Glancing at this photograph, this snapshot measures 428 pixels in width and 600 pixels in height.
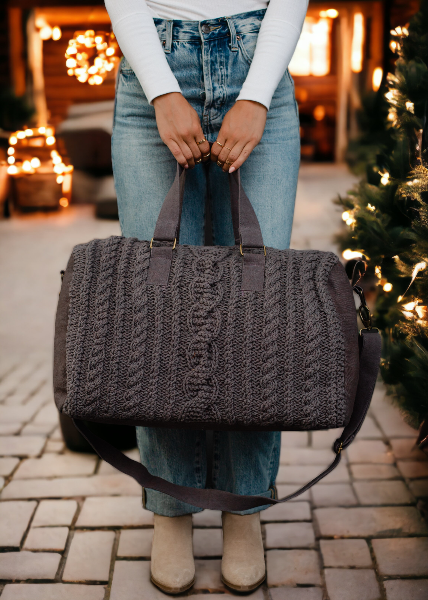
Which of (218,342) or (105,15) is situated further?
(105,15)

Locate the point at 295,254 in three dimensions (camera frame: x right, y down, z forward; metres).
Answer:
(0.17, -0.09, 1.05)

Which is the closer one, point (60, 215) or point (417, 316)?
point (417, 316)

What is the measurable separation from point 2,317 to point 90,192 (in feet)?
3.64

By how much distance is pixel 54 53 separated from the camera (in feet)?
12.3

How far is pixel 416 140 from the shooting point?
55.6 inches

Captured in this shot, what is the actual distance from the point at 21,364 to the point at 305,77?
8.05m

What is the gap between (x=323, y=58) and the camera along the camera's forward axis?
28.7 feet

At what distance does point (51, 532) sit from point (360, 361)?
102 centimetres

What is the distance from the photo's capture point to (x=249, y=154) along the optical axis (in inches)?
42.5

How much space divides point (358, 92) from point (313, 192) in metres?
1.95

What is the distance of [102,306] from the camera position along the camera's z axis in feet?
3.31

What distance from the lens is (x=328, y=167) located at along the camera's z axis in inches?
305

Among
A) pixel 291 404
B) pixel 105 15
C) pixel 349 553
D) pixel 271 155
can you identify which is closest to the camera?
pixel 291 404

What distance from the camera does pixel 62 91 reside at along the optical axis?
365 cm

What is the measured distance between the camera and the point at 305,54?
344 inches

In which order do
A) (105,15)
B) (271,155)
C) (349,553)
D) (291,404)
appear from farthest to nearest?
(105,15) → (349,553) → (271,155) → (291,404)

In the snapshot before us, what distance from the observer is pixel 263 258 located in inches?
40.6

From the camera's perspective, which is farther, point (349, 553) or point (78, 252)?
point (349, 553)

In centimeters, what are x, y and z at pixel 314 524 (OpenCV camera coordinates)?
(29, 66, 150)

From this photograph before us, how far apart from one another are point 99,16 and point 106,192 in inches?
49.7

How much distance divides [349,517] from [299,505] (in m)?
0.15

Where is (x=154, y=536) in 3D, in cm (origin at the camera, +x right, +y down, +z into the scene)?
(-15, 60, 130)
